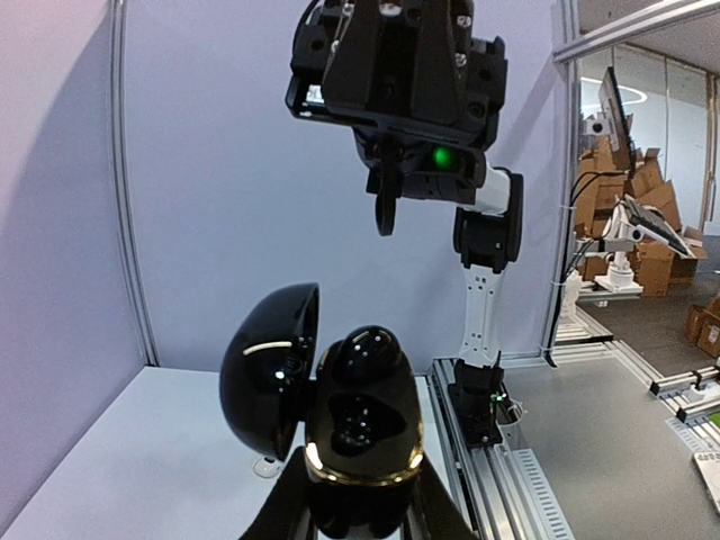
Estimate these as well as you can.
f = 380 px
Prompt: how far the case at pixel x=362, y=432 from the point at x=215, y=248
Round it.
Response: Measured in 3D, the distance from the case at pixel x=362, y=432 to the point at x=215, y=248 is 83 cm.

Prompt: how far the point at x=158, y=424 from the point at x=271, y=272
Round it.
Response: Measured in 3D, the distance from the point at x=158, y=424 to the point at x=271, y=272 is 41 cm.

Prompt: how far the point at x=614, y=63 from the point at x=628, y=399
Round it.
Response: Measured in 3D, the distance from the point at x=614, y=63 to the point at x=628, y=399 is 408 cm.

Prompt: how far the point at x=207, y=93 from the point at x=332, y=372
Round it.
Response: Measured in 3D, the distance from the point at x=207, y=93 to the point at x=332, y=372 is 82 cm.

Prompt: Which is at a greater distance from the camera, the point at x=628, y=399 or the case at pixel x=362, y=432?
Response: Between the point at x=628, y=399 and the case at pixel x=362, y=432, the greater distance from the camera belongs to the point at x=628, y=399.

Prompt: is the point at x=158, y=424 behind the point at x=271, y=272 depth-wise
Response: No

